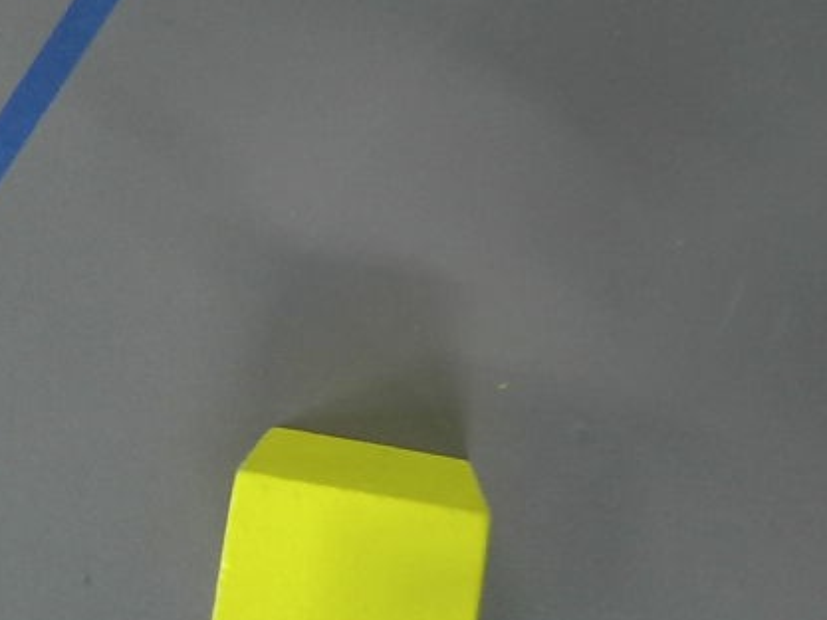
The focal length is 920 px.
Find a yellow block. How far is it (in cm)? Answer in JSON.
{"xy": [355, 541], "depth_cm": 17.8}
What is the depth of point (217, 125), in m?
0.236
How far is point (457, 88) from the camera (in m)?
0.232
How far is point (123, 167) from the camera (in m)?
0.237
